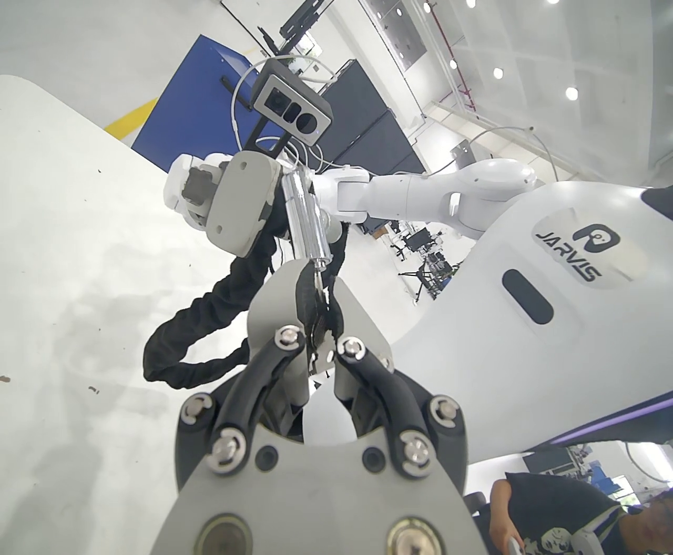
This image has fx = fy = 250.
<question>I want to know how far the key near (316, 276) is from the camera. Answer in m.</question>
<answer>0.119 m</answer>
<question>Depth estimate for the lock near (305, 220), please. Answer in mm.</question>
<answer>121 mm</answer>
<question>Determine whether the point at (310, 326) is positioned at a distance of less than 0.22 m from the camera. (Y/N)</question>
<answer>Y</answer>
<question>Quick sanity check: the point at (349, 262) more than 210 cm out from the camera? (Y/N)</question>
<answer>Y</answer>
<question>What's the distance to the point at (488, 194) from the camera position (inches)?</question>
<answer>15.3 in</answer>
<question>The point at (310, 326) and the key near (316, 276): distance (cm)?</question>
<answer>2.4 cm</answer>
